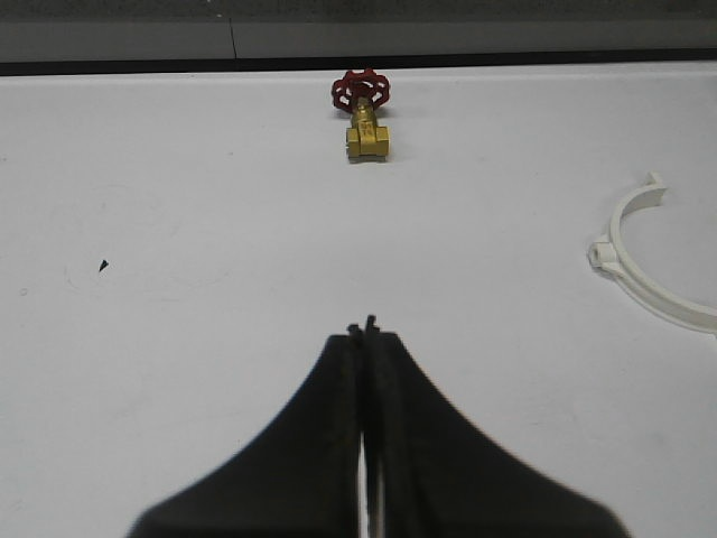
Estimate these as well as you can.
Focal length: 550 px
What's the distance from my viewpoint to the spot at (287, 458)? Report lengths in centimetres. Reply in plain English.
The camera is 7.3 centimetres from the spot at (287, 458).
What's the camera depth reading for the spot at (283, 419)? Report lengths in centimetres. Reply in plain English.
Depth: 8.5 centimetres.
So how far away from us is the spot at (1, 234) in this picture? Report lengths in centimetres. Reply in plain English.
40.4 centimetres.
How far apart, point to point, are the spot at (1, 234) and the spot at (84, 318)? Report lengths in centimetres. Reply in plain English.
approx 10.7 centimetres
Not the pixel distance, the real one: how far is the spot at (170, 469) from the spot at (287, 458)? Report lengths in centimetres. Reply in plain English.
Roughly 26.7 centimetres in a straight line.
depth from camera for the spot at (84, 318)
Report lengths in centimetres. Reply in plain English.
36.1 centimetres from the camera.
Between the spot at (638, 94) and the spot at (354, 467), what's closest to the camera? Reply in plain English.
Pretty sure it's the spot at (354, 467).
